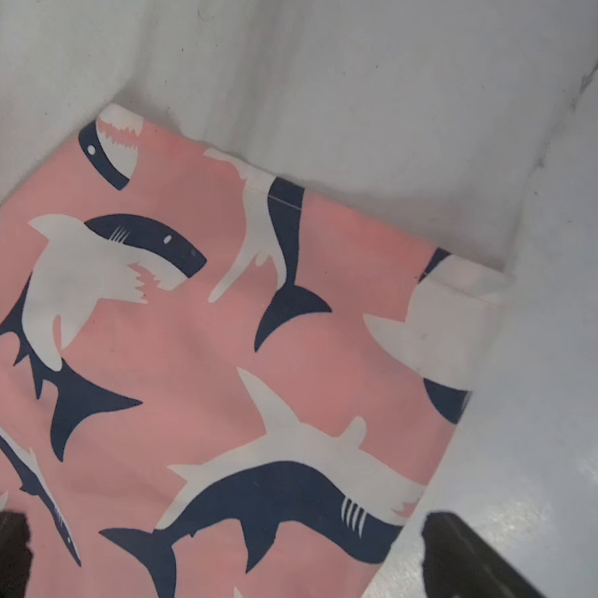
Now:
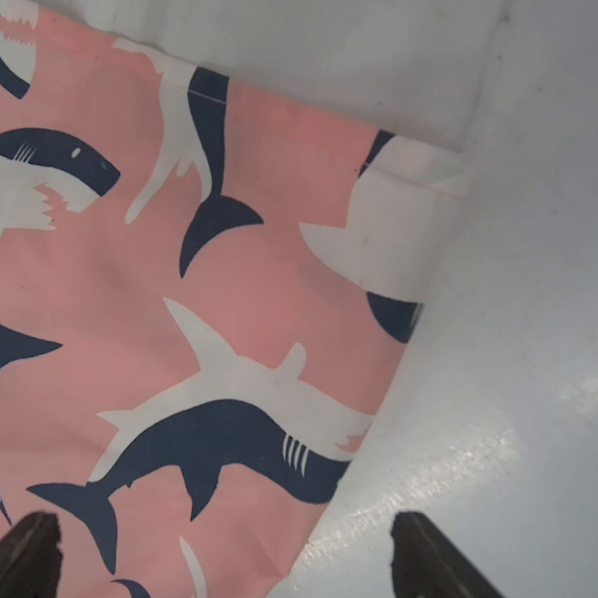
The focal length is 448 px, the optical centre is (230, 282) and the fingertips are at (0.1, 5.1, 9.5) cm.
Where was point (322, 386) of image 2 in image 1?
[380, 456]
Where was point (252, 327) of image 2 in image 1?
[316, 400]
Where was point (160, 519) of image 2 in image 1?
[217, 569]
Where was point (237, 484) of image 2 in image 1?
[294, 541]
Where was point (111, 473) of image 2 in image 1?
[177, 523]
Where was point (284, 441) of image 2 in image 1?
[342, 504]
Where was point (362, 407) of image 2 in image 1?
[416, 477]
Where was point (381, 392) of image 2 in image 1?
[433, 465]
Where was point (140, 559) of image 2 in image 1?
out of view
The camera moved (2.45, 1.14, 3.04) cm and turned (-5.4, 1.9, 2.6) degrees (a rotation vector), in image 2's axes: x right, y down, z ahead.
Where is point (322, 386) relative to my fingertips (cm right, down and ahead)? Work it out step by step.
Same point in image 1: (380, 456)
Lens distortion: small
With the camera's turn undone = (380, 456) rotated by (5.4, -1.9, -2.6) degrees = (366, 401)
Parallax in x = 366 - 322 = 44 px
Pixels from centre = 366 - 230 = 136 px
Depth = (focal length * move right - pixels from centre * move ahead) / parallax = (448 * 2.45 - 136 * 3.04) / 44 = (1097.6 - 413.44) / 44 = 684.16 / 44 = 15.5 cm
Right of the camera: about 3.2 cm
Down from the camera: about 3.4 cm
From the fingertips = (right, down, depth) - fingertips = (3.2, 3.4, 15.5) - (0.1, 5.1, 9.5) = (3.1, -1.7, 6.0) cm
Would closing now pinch that exact spot? no
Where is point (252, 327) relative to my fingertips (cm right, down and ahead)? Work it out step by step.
Same point in image 1: (316, 400)
Lens distortion: small
With the camera's turn undone = (316, 400) rotated by (5.4, -1.9, -2.6) degrees = (303, 352)
Parallax in x = 303 - 252 = 51 px
Pixels from centre = 303 - 230 = 73 px
Depth = (focal length * move right - pixels from centre * move ahead) / parallax = (448 * 2.45 - 73 * 3.04) / 51 = (1097.6 - 221.92) / 51 = 875.68 / 51 = 17.2 cm
Right of the camera = (x - centre x) * depth / focal length = (252 - 230) * 17.2 / 448 = 0.8 cm
Down from the camera = (y - centre y) * depth / focal length = (327 - 282) * 17.2 / 448 = 1.7 cm
From the fingertips = (right, down, depth) - fingertips = (0.8, 1.7, 17.2) - (0.1, 5.1, 9.5) = (0.7, -3.4, 7.7) cm
Would closing now pinch that exact spot? no
